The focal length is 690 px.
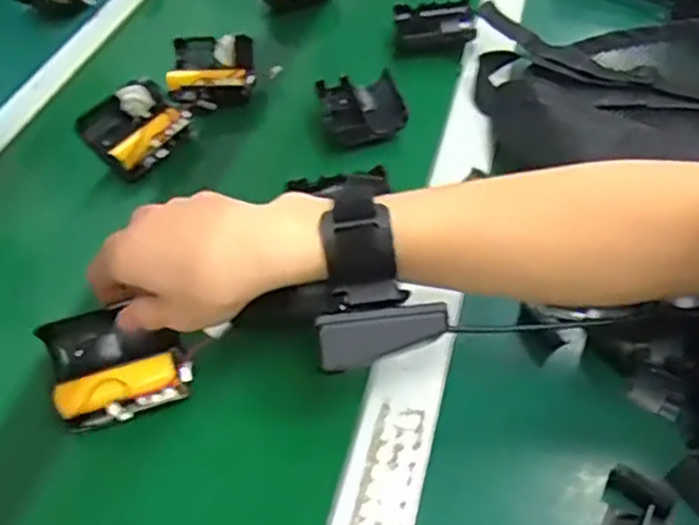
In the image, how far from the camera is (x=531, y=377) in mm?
411

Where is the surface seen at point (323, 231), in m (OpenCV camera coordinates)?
(-0.013, -0.015, 0.341)

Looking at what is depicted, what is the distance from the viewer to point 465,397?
0.41 meters

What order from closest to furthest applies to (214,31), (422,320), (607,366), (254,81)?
(422,320) < (607,366) < (254,81) < (214,31)

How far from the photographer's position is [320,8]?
0.78 meters

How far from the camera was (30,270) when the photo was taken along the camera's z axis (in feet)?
2.25

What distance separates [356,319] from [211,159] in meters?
0.39

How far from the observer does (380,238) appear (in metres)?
0.34

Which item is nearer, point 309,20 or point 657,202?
point 657,202

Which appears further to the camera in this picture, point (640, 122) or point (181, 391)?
point (640, 122)

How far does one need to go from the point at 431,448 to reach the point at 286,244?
144 millimetres

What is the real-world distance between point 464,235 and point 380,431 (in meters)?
0.13

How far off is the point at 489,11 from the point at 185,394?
425mm

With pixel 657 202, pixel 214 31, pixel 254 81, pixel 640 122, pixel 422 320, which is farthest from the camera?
pixel 214 31

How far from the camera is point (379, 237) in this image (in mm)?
340

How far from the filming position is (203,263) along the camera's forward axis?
34.6 cm

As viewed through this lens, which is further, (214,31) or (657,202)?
(214,31)

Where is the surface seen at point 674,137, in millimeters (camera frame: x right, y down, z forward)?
(247, -95, 525)

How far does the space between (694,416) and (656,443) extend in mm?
25

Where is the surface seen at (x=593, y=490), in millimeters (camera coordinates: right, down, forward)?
(126, 118, 356)

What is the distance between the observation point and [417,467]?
378 mm

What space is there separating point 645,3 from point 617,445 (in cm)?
48.0

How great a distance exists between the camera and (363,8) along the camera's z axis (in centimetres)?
124.0
